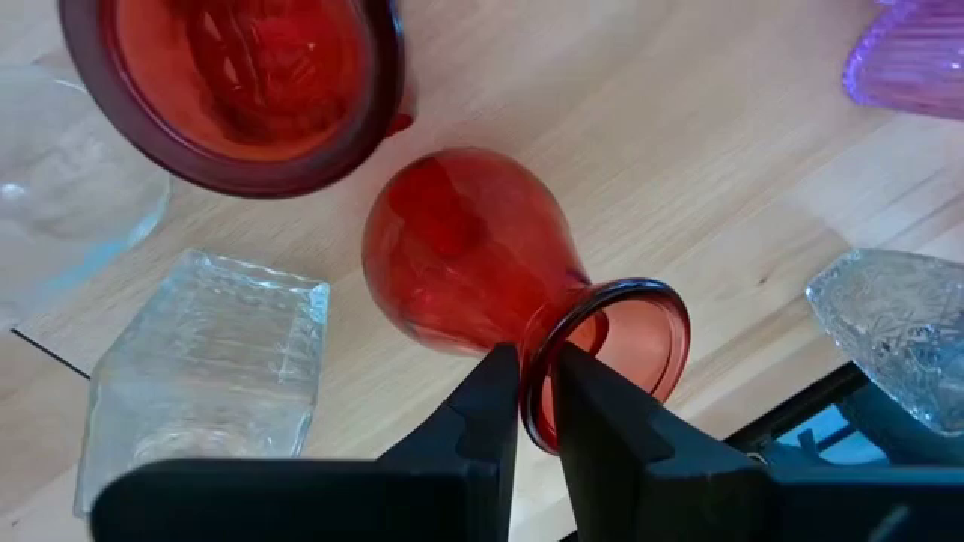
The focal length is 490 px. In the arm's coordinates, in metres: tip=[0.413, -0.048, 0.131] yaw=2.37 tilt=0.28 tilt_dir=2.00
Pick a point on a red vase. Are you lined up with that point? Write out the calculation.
Red vase: pixel (479, 285)
Where the gripper would land: (450, 223)
Offset right in the picture ≈ -0.007 m, ignoring height (the point only appears right of the landing spot because of the viewpoint)
Offset up in the picture ≈ 0.011 m, ignoring height (the point only appears below the landing spot because of the viewpoint)
Picture right, in the arm's axes = (cos(yaw), sin(yaw)) = (cos(2.37), sin(2.37)) = (-0.717, 0.697)
Picture up, in the arm's axes = (-sin(yaw), cos(yaw)) = (-0.697, -0.717)
Move = offset right * picture right + offset up * picture up = -0.007 * (-0.717, 0.697) + 0.011 * (-0.697, -0.717) = (-0.003, -0.013) m
Goal = tip + move = (0.413, -0.048) + (-0.003, -0.013) = (0.410, -0.061) m
Distance to move = sqrt((-0.003)^2 + (-0.013)^2) = 0.013 m
Lined up (within 0.02 m)? 0.013 < 0.02, so yes
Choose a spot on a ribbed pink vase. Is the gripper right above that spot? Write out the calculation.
Ribbed pink vase: pixel (906, 65)
Where the gripper would land: (450, 223)
Offset right in the picture ≈ 0.172 m
Offset up in the picture ≈ 0.056 m
Picture right, in the arm's axes = (cos(yaw), sin(yaw)) = (cos(2.37), sin(2.37)) = (-0.717, 0.697)
Picture up, in the arm's axes = (-sin(yaw), cos(yaw)) = (-0.697, -0.717)
Move = offset right * picture right + offset up * picture up = 0.172 * (-0.717, 0.697) + 0.056 * (-0.697, -0.717) = (-0.162, 0.080) m
Goal = tip + move = (0.413, -0.048) + (-0.162, 0.080) = (0.251, 0.032) m
Distance to move = sqrt((-0.162)^2 + 0.080^2) = 0.181 m
Lined up (within 0.02 m)? 0.181 >= 0.02, so no
